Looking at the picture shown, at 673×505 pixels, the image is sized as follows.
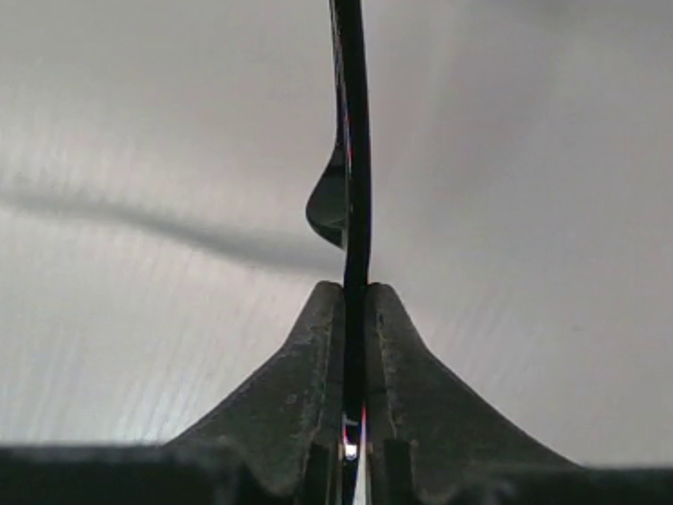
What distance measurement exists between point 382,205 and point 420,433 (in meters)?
0.14

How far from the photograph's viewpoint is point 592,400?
23.8 cm

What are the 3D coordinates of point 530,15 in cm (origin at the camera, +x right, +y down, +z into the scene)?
(4.9, -6.0, 19.1)

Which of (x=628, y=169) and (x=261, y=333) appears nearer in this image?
(x=628, y=169)

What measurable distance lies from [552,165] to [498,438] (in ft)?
0.47

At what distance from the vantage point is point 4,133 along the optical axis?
0.23m

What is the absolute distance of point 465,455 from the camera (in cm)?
7.2

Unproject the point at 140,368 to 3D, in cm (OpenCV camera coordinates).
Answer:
(-6.3, 3.7, 25.7)

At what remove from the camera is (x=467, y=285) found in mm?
227

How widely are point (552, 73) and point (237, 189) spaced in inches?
3.64

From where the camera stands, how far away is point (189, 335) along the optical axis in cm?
24.9

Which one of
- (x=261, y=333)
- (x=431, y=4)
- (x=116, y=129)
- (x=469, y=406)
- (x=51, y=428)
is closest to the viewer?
(x=469, y=406)

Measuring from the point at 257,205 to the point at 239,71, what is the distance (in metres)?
0.04

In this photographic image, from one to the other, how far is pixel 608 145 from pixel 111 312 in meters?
0.16

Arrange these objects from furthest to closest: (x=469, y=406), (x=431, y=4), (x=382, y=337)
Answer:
(x=431, y=4), (x=382, y=337), (x=469, y=406)

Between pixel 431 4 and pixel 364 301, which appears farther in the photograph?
pixel 431 4

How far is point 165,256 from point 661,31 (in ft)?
0.50

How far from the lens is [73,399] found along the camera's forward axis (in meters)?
0.27

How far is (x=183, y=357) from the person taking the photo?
253 mm

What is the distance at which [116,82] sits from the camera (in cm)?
21.4

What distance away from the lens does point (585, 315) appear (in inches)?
8.89

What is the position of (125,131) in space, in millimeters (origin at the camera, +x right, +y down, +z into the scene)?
(-59, -34, 221)

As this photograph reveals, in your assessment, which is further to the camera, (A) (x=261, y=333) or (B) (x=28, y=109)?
(A) (x=261, y=333)
